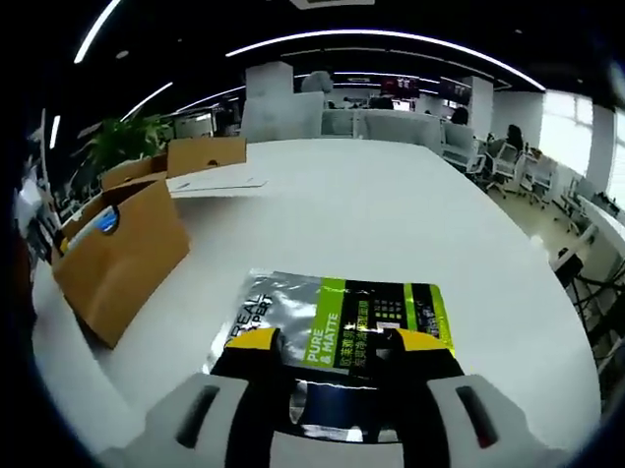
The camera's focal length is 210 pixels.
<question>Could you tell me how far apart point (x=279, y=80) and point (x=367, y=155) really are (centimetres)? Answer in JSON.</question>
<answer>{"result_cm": 516.3}</answer>
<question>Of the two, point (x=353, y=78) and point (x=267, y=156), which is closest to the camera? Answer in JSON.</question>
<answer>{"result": "point (x=267, y=156)"}</answer>
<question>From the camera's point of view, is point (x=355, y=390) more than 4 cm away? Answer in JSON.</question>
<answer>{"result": true}</answer>
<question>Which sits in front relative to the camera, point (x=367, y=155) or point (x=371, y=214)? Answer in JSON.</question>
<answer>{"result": "point (x=371, y=214)"}</answer>
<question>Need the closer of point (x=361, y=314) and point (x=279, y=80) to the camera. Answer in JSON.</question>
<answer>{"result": "point (x=361, y=314)"}</answer>
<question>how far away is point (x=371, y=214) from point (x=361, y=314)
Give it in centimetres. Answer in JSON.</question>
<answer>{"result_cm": 15.2}</answer>
